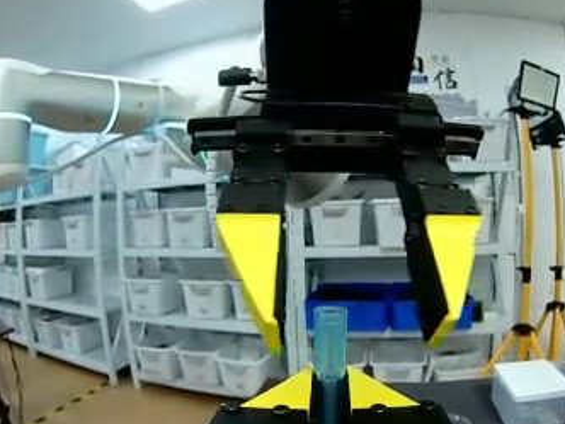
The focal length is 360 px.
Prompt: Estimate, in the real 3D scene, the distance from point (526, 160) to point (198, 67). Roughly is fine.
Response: From point (526, 160) to point (198, 67) it is 2.4 m.

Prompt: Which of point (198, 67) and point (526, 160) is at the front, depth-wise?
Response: Depth-wise, of point (198, 67) and point (526, 160), the nearer is point (526, 160).

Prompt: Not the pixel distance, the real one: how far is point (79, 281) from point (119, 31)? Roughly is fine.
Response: The Euclidean distance from point (79, 281) to point (119, 31) measures 2.2 m.

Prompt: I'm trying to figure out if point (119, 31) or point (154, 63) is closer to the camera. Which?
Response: Of point (119, 31) and point (154, 63), nearest the camera position is point (119, 31).

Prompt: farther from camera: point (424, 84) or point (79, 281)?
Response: For point (424, 84) versus point (79, 281), the deeper object is point (79, 281).

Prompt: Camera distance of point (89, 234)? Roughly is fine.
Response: The camera is separated from point (89, 234) by 2.3 m.

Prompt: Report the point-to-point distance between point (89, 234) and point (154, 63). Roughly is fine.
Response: The distance of point (89, 234) from point (154, 63) is about 1.5 m.

